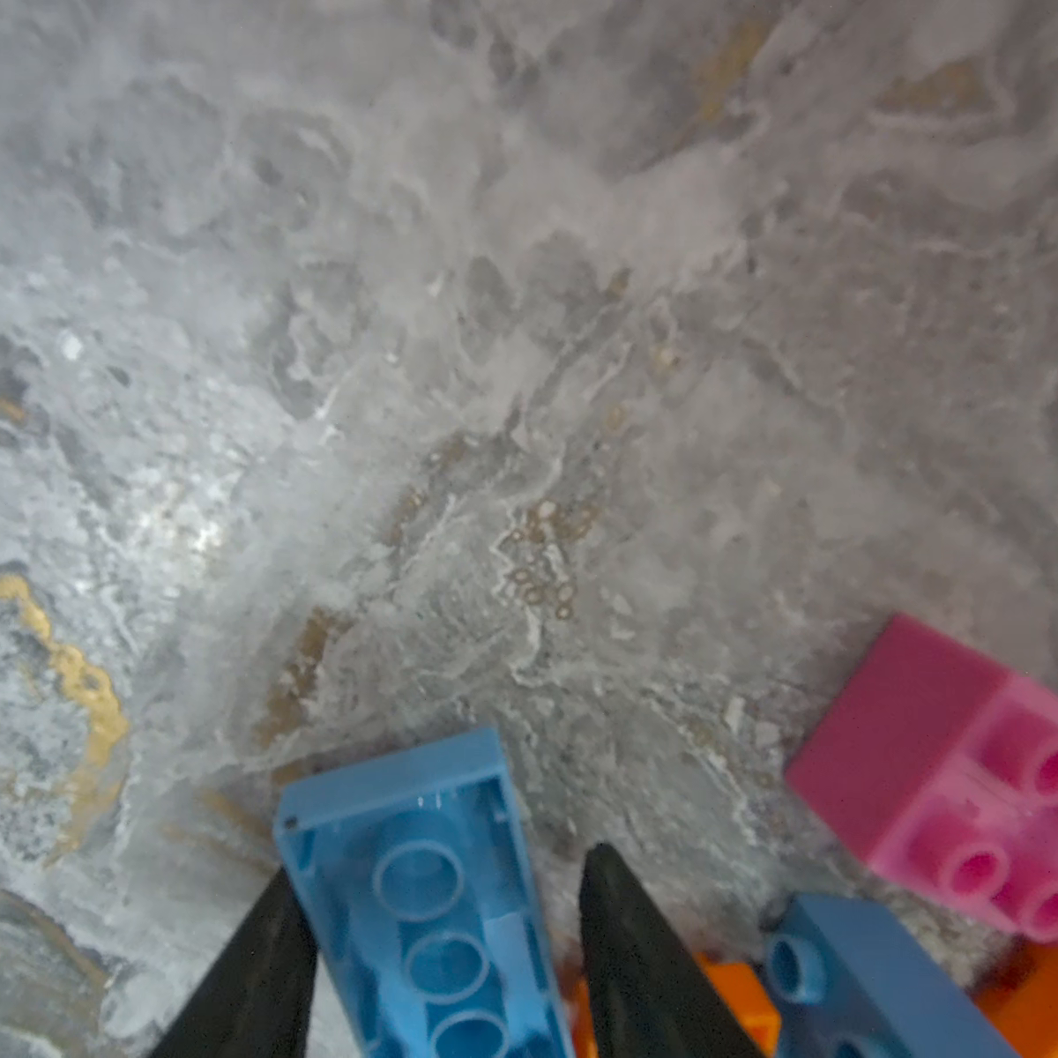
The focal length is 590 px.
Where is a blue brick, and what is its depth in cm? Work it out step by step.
Location: (398, 835)
Endpoints: (321, 951), (535, 890)
Size in pixels = sqrt((535 - 321)**2 + (951 - 890)**2) = 223 px
Physical size ~ 3.1 cm
Distance = focal length * physical size / size in pixels = 590 * 3.1 / 223 = 8.2 cm
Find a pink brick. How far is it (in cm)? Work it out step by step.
Location: (963, 777)
Endpoints: (926, 896), (1036, 683)
Size in pixels = sqrt((1036 - 926)**2 + (896 - 683)**2) = 240 px
Physical size ~ 3.1 cm
Distance = focal length * physical size / size in pixels = 590 * 3.1 / 240 = 7.6 cm
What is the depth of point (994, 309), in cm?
8.1
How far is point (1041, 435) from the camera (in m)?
0.087
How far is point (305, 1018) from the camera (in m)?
0.085
